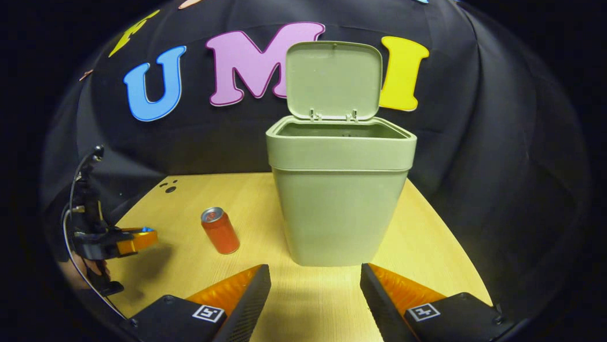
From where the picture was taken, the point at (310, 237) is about 28.9 centimeters away.
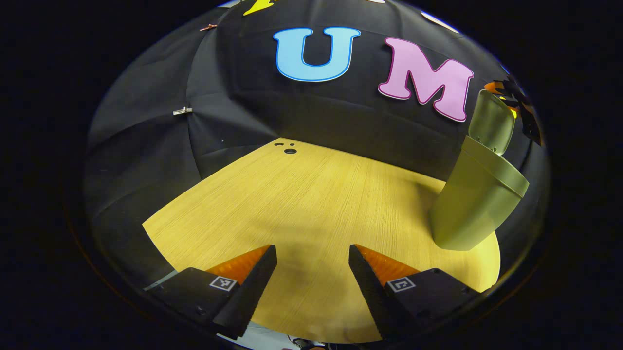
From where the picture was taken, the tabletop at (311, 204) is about 40.3 centimeters away.
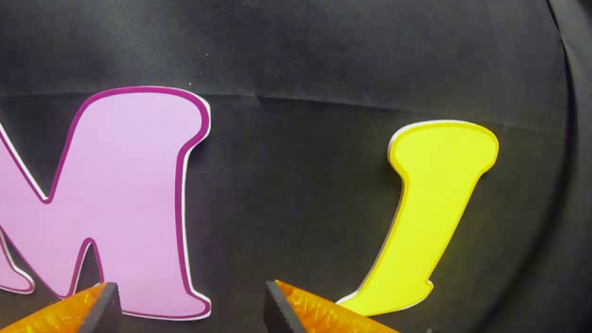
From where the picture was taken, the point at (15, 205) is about 21.3 centimeters away.
